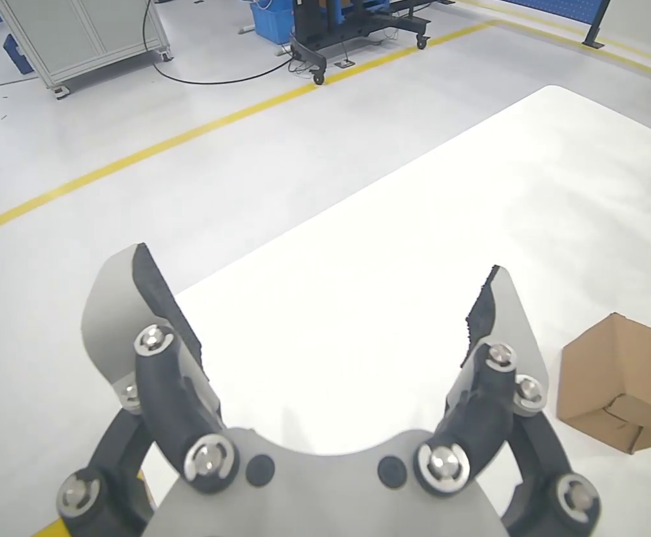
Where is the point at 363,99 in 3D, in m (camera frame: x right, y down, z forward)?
(0.237, -1.044, 1.839)

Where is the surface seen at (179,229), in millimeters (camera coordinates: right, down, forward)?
(-612, -162, 1281)

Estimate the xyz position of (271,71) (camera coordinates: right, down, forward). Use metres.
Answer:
(-0.394, -1.415, 2.127)

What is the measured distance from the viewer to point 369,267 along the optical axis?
40.0 centimetres

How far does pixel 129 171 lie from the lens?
5.003 ft

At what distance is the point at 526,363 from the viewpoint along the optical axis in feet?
0.28

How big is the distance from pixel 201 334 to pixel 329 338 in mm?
145

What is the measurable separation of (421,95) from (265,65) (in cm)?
118.8

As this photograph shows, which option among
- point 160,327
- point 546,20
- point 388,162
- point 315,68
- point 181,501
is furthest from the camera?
point 546,20

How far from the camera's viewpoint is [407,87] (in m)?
1.91

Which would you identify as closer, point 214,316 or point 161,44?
point 214,316

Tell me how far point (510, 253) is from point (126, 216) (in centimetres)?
148.4

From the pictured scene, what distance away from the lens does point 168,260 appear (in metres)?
1.20

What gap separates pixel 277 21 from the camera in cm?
228.8

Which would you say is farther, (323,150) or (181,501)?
(323,150)

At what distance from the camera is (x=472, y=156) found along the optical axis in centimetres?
52.0

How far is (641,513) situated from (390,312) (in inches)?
11.41

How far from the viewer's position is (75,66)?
1958 mm

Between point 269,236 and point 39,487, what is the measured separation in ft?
3.31

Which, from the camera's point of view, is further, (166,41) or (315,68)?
(166,41)

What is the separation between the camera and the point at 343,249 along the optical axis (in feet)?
1.36

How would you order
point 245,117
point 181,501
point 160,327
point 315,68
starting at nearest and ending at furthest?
1. point 181,501
2. point 160,327
3. point 245,117
4. point 315,68

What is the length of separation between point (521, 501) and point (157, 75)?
2895mm
